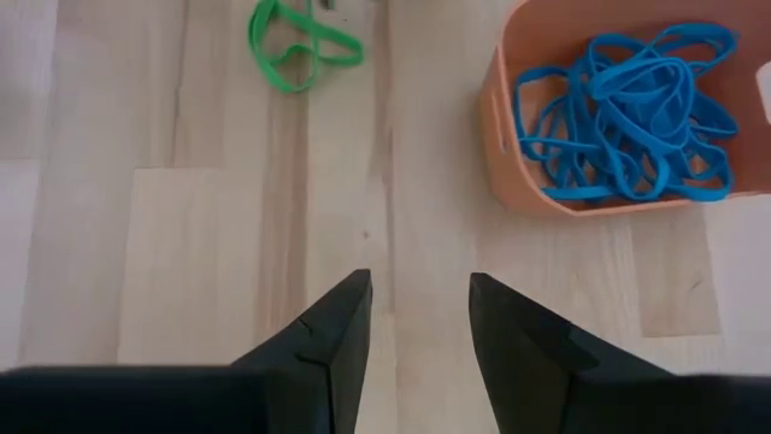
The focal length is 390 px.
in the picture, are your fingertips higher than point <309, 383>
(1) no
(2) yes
2
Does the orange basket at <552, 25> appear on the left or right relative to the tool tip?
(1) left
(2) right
2
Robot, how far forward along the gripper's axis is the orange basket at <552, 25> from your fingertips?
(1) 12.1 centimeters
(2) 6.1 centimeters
1
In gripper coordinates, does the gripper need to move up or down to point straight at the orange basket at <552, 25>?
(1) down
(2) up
2
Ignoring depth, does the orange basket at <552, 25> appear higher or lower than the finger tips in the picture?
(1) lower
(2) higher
2
